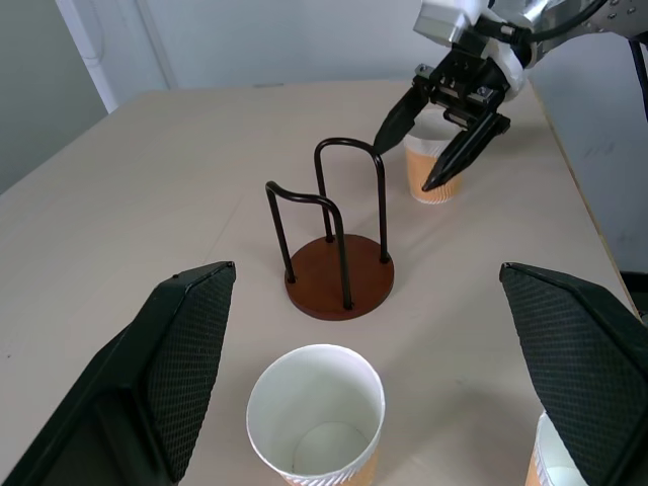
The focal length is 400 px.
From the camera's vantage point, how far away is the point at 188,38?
900mm

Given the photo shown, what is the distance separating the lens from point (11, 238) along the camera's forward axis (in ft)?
1.718

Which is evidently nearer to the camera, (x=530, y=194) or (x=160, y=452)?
(x=160, y=452)

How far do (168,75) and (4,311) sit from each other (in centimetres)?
73.4

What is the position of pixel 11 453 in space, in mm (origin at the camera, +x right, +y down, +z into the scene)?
(-249, 166, 311)

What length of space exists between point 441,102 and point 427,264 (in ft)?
0.483

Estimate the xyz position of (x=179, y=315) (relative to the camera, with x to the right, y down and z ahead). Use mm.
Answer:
(-25, 12, 69)

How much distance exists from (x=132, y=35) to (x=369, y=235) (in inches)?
32.93

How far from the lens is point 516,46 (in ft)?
0.981

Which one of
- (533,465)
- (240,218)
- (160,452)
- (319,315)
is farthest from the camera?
(240,218)

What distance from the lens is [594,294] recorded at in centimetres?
7.5

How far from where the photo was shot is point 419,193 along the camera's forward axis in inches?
17.38

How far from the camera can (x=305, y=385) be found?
24.7 cm

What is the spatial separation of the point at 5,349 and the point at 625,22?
0.631 m

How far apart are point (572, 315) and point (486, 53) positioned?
28.7 cm

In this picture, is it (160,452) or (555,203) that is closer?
(160,452)

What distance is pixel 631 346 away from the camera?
6.2 cm

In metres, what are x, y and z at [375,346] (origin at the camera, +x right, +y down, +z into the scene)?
(0.041, 0.083, 0.324)

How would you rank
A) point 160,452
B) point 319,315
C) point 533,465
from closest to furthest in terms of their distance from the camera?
1. point 160,452
2. point 533,465
3. point 319,315

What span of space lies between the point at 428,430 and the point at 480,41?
0.896ft

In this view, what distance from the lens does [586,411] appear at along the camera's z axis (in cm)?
7.1

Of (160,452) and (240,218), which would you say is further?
(240,218)

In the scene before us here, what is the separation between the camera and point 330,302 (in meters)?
0.356
